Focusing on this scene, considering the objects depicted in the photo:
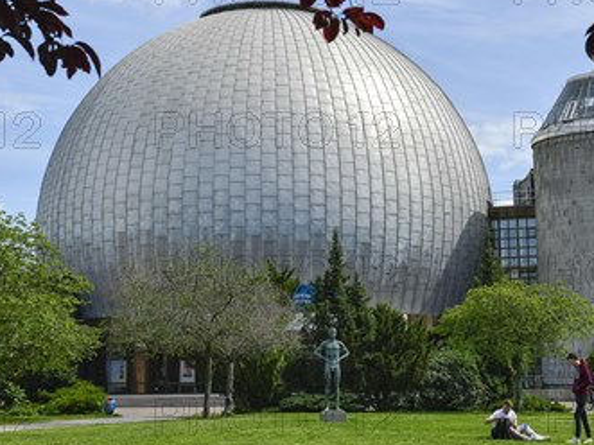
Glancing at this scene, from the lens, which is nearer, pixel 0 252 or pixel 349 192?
pixel 0 252

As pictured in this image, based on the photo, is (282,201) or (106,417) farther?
(282,201)

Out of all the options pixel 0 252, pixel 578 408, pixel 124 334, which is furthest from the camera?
pixel 124 334

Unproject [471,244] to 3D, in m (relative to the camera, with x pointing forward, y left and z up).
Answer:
(59.09, -9.36, -1.21)

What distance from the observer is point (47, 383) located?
44.8m

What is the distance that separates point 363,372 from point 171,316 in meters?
7.65

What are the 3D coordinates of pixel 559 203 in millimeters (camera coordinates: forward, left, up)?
(54606, -13065, 936)

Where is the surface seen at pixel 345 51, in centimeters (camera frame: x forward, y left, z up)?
(5956, -263, 932)

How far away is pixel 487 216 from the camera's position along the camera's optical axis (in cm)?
6090

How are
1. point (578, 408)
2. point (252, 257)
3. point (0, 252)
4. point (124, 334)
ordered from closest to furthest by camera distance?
point (578, 408) < point (0, 252) < point (124, 334) < point (252, 257)

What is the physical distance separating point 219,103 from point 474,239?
51.3ft

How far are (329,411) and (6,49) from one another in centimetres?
2283

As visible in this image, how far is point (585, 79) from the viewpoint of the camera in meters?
56.2

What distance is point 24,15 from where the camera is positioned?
15.1 ft

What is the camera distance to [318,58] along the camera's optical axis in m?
58.3

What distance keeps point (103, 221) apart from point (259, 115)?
382 inches

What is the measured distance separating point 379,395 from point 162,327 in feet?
27.2

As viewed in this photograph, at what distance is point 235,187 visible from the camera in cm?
5387

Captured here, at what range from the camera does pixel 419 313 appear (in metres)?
56.5

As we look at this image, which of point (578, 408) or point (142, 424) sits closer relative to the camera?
point (578, 408)

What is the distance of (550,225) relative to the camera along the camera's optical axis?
5516cm

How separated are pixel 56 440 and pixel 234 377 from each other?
17.6m

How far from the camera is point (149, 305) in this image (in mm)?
34125
